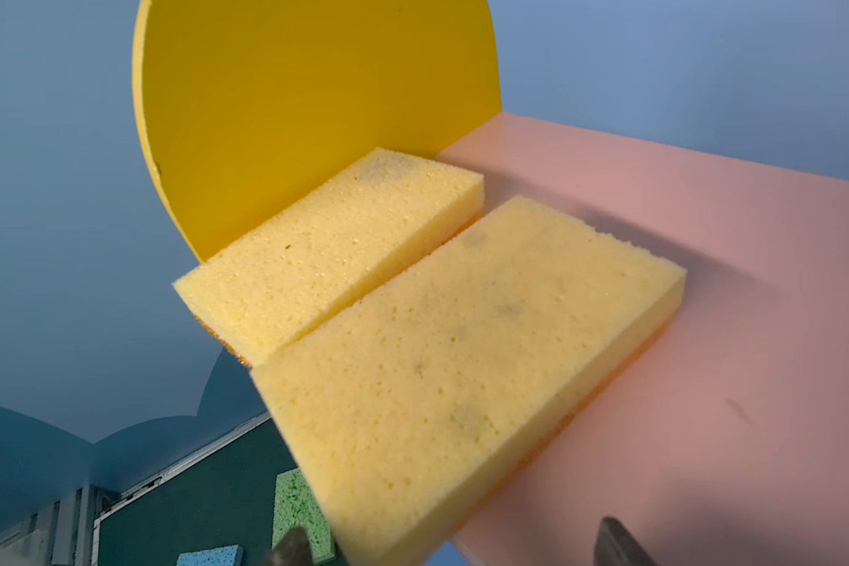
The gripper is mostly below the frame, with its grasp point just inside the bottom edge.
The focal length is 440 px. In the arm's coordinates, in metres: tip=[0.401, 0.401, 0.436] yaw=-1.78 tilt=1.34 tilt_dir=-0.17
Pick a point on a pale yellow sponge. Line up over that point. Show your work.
Pale yellow sponge: at (417, 397)
Where the gripper would land: (443, 559)
Gap right in the picture ≈ -0.004 m
Gap up in the picture ≈ 0.034 m
Picture right, in the arm's axes = (cos(yaw), sin(yaw)) = (cos(-1.78), sin(-1.78)) = (-0.208, -0.978)
Picture up, in the arm's axes = (-sin(yaw), cos(yaw)) = (0.978, -0.208)
Move = gap right × picture right + gap up × picture up = -0.004 × (-0.208, -0.978) + 0.034 × (0.978, -0.208) = (0.034, -0.003) m
Target = tip + move = (0.401, 0.401) + (0.034, -0.003) = (0.435, 0.398) m
Length of the move = √(0.034² + (-0.003)²) = 0.034 m
Already lined up (within 0.02 m)? 0.034 ≥ 0.02, so no
